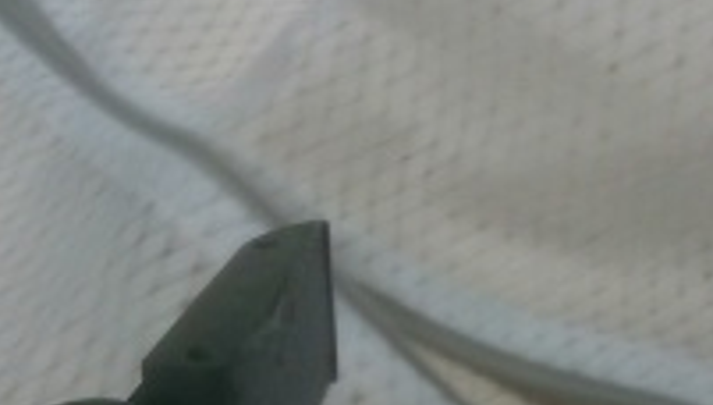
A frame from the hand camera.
Is the zipper at 97,90 nearer the camera than point 675,161, or is it the reverse? Use a full sentence.
Answer:
Depth-wise, of the zipper at 97,90 and point 675,161, the nearer is point 675,161.
is point 260,389 closer than 200 millimetres to the camera
Answer:
yes
Is point 658,37 less than 110 millimetres away from where the picture was taken?
Answer:
no
Work out how far point 544,47 is from the camera's viewpoint. Tell me briefly.
Answer:
By my estimate, point 544,47 is 167 millimetres from the camera.
